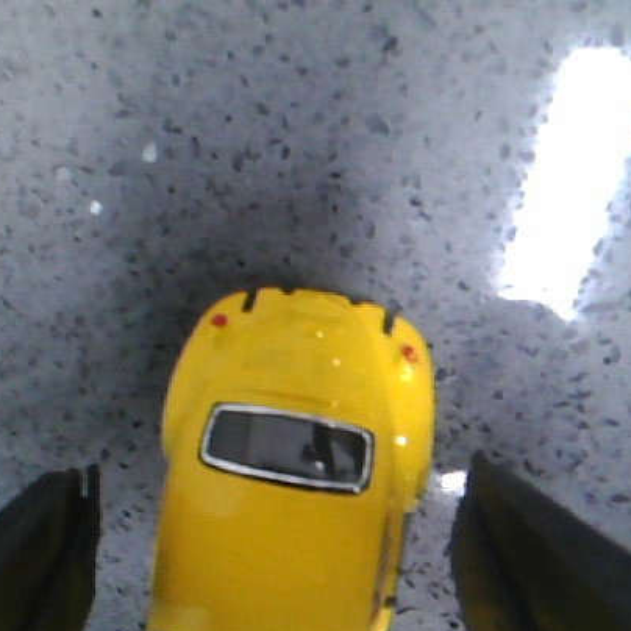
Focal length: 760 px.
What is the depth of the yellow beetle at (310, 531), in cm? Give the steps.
Actual size ≈ 3.8 cm
Edge pixels: (162, 512), (400, 543)
Size in pixels = √((400 − 162)² + (543 − 512)²) = 240 px
Distance = focal length × actual size / size in pixels = 760 × 3.8 / 240 = 12.0 cm
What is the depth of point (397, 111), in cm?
13.4
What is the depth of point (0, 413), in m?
0.162
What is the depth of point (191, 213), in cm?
14.5
